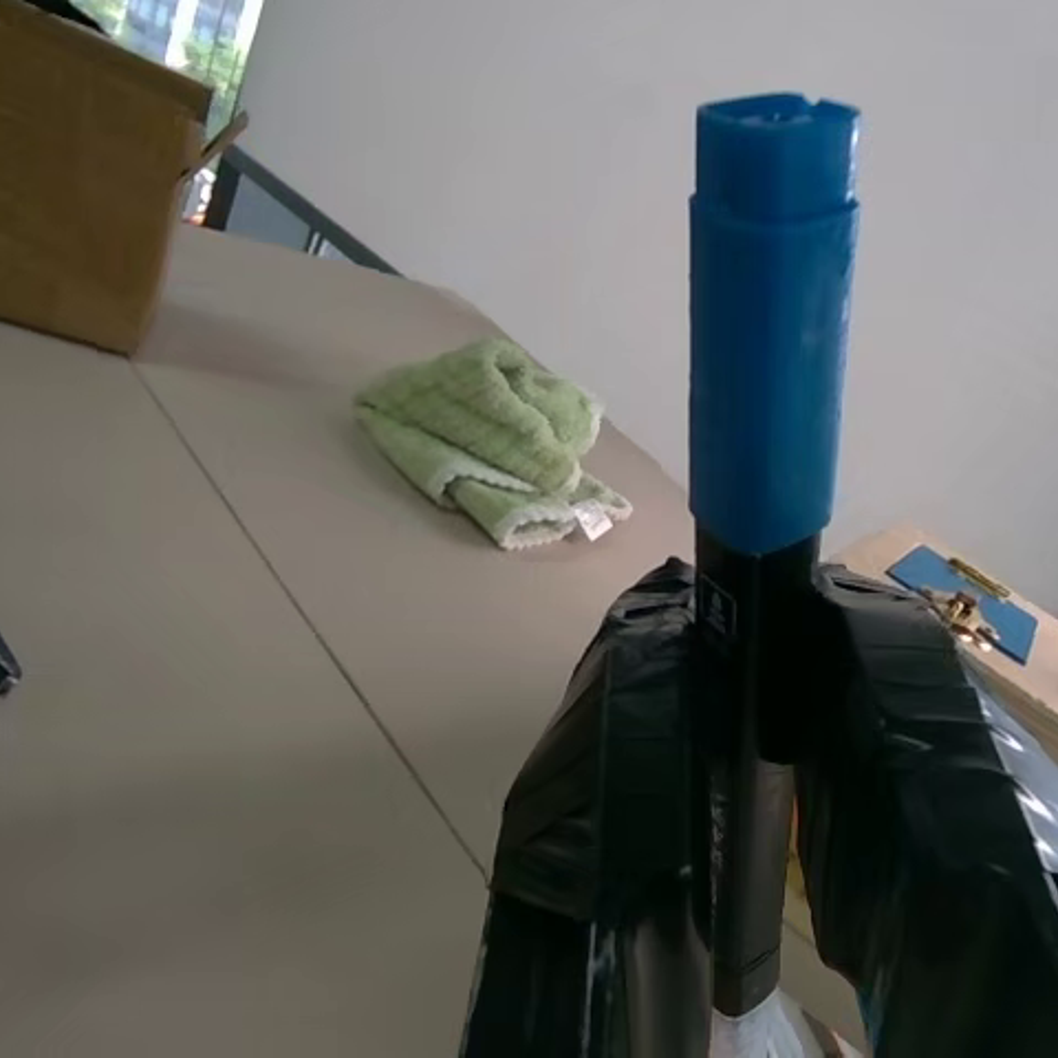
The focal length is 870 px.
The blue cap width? Width-wise, the blue cap comes in at 0.013 m.
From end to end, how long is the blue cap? The longest visible dimension of the blue cap is 0.037 m.
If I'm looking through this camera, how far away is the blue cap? The photo places the blue cap at a depth of 0.070 m.
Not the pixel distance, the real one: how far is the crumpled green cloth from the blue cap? The distance separating the crumpled green cloth and the blue cap is roughly 0.405 m.
